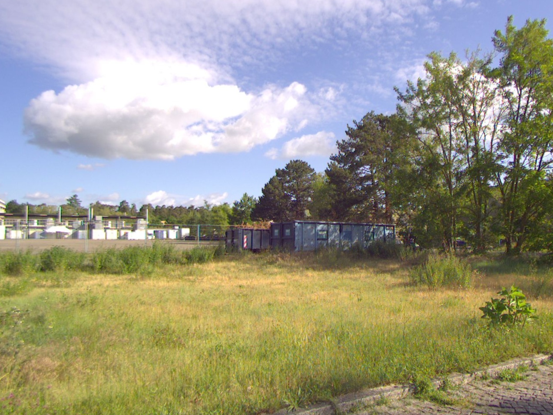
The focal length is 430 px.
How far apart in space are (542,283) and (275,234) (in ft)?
43.9

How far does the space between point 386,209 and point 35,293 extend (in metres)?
59.8

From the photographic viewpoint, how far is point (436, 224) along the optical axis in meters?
22.0

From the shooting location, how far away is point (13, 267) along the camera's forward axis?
45.8 feet

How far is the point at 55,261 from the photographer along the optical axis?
14.5 metres

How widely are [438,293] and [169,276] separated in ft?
26.0

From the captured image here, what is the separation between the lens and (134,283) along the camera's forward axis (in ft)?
38.2

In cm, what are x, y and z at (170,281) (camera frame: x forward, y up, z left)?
(1192, -196, 287)

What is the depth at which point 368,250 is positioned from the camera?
20.1 metres

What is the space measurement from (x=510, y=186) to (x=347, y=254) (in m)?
8.04

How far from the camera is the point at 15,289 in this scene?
10.2m

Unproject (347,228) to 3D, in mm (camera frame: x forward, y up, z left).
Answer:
(21787, -1038, -3658)

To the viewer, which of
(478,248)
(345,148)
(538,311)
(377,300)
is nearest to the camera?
(538,311)

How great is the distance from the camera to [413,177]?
19.0 meters

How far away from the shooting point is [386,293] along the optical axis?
32.1ft

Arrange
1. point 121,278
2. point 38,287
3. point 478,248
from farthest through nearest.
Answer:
point 478,248
point 121,278
point 38,287

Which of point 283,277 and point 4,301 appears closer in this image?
point 4,301

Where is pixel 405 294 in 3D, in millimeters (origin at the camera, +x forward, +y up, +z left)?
(9608, -1944, -2988)

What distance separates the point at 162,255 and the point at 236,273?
13.1 ft

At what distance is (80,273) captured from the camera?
1380 cm

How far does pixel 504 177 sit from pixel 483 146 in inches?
126

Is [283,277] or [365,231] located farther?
[365,231]

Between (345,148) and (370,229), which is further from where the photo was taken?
(345,148)
